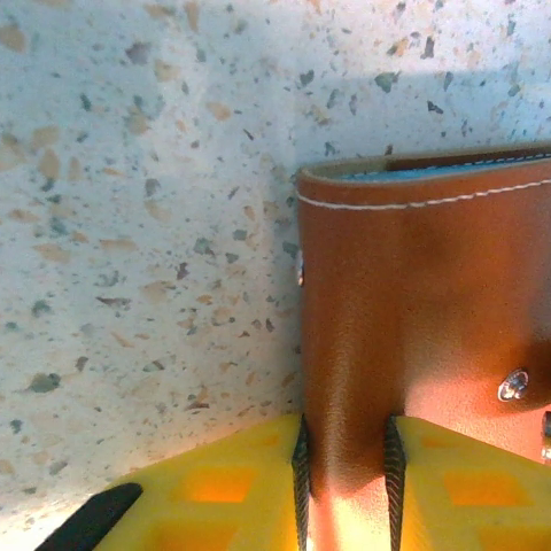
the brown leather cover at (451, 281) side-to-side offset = 1.7 centimetres to the right
